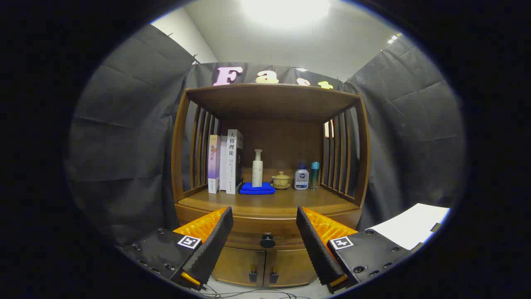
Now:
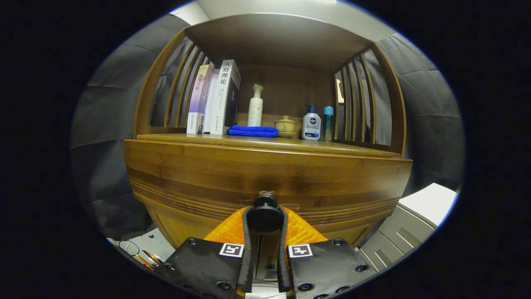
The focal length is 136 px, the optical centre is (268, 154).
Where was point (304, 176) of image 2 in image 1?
[287, 229]
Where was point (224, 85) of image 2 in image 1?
[232, 156]
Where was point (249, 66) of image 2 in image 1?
[250, 121]
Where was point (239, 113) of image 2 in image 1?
[244, 168]
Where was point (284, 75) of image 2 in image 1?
[279, 131]
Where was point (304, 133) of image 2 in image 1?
[295, 185]
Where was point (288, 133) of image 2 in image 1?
[283, 187]
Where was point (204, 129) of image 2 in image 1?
[220, 188]
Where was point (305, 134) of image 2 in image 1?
[296, 186]
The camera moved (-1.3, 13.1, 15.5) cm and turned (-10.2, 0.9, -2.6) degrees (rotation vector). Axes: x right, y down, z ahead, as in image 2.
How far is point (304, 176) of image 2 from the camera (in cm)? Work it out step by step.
Same point in image 1: (287, 229)
Lens distortion: too large to triangulate
Estimated depth ≈ 17.9 cm
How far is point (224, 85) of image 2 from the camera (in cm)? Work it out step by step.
Same point in image 1: (232, 156)
Lens distortion: too large to triangulate
Estimated depth ≈ 31.2 cm
